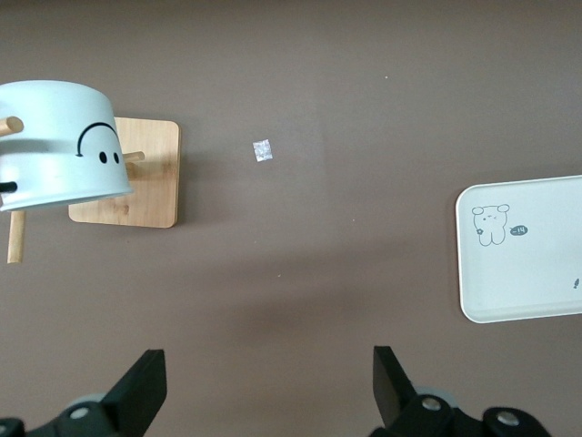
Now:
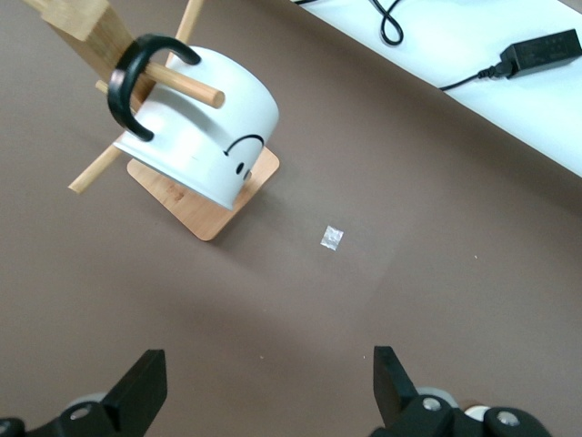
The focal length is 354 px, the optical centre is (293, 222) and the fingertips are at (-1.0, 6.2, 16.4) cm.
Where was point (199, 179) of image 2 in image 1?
[79, 188]
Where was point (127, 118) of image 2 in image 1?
out of view
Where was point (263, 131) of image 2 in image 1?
[96, 116]
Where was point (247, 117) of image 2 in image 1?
[70, 116]
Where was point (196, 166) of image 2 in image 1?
[66, 180]
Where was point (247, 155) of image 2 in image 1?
[99, 143]
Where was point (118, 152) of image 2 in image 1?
[19, 212]
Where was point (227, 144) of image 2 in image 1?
[74, 147]
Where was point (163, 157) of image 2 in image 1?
[36, 193]
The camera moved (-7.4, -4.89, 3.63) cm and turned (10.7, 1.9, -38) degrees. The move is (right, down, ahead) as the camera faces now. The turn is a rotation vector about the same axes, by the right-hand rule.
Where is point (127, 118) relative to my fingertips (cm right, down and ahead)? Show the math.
Same point in image 1: out of view, so can't triangulate
Estimated depth ≈ 20.1 cm
Right of the camera = (x − centre x) × depth ÷ focal length = (127 − 293) × 20.1 ÷ 354 = -9.4 cm
Down from the camera = (y − centre y) × depth ÷ focal length = (118 − 222) × 20.1 ÷ 354 = -5.9 cm
From the fingertips = (right, down, depth) − fingertips = (-9.4, -5.9, 20.1) − (-1.0, 6.2, 16.4) = (-8.4, -12.1, 3.7) cm
Between the fingers? no
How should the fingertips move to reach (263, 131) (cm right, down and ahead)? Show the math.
Same point in image 1: (96, 116)
Lens distortion: small
Corrected for the turn = (96, 116) rotated by (-10.7, -1.9, 38) degrees = (177, 84)
Disparity in x = 177 − 263 = -86 px
Pixels from centre = 177 − 293 = -116 px
Depth = (focal length × move right − pixels from centre × move ahead) ÷ disparity = (354 × (-7.4) − (-116) × 3.63) ÷ (-86) = (-2619.6 − (-421.08)) ÷ (-86) = -2198.52 ÷ (-86) = 25.6 cm
Right of the camera = (x − centre x) × depth ÷ focal length = (263 − 293) × 25.6 ÷ 354 = -2.2 cm
Down from the camera = (y − centre y) × depth ÷ focal length = (131 − 222) × 25.6 ÷ 354 = -6.6 cm
From the fingertips = (right, down, depth) − fingertips = (-2.2, -6.6, 25.6) − (-1.0, 6.2, 16.4) = (-1.2, -12.8, 9.2) cm
Between the fingers? no
